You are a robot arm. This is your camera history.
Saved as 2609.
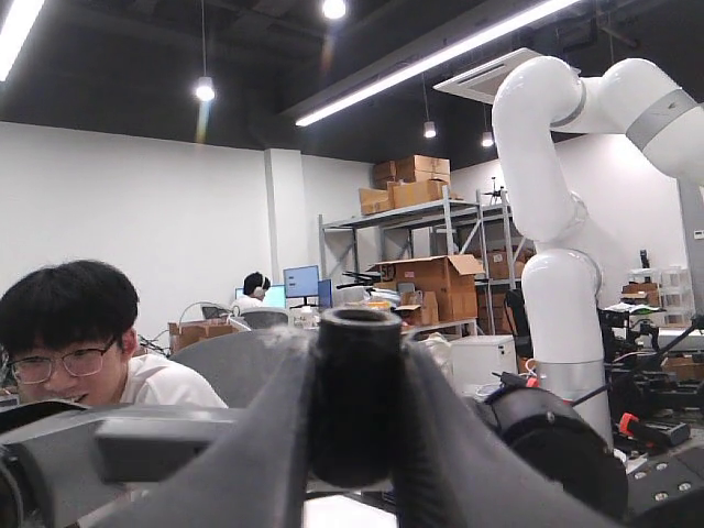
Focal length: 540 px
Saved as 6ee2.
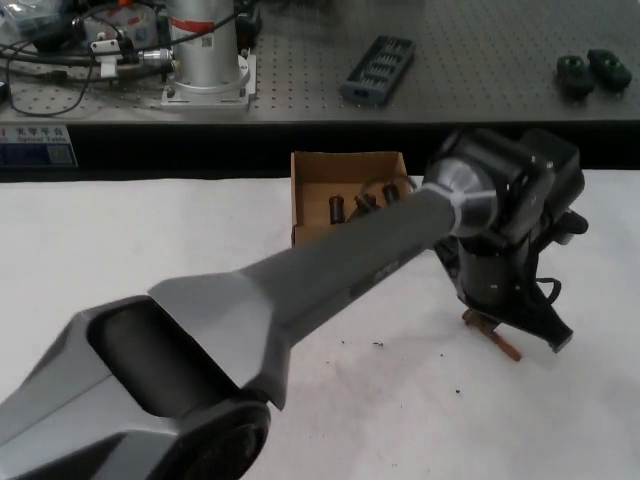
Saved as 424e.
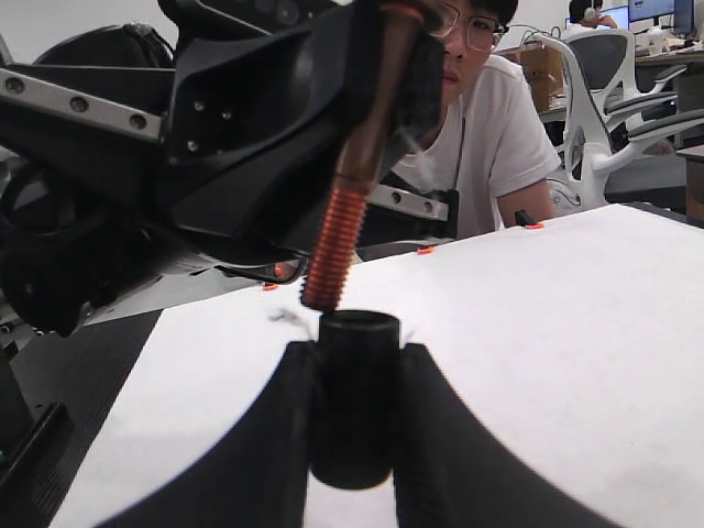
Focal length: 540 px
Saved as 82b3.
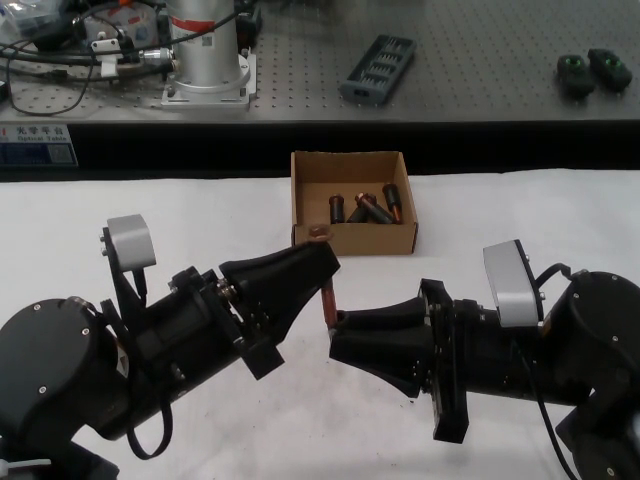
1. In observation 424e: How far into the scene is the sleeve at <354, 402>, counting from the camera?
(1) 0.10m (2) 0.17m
1
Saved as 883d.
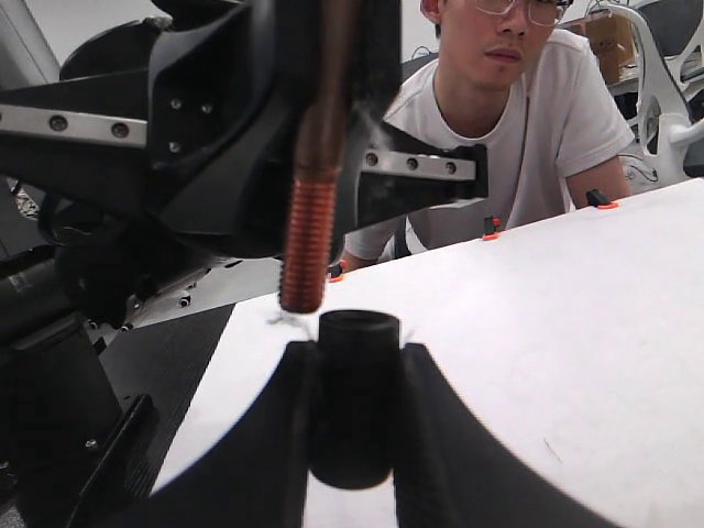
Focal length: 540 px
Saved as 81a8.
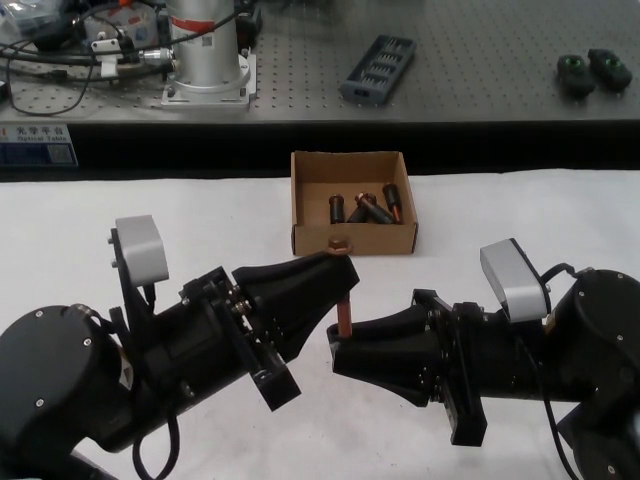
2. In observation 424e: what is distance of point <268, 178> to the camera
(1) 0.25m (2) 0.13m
2
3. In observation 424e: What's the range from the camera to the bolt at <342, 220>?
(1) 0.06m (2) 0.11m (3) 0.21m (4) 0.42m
2
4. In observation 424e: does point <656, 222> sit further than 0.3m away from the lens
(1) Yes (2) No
1
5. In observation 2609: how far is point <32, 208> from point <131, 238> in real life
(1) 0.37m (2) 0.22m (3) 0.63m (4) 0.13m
3
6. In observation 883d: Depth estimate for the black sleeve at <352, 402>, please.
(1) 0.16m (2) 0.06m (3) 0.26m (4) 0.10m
4
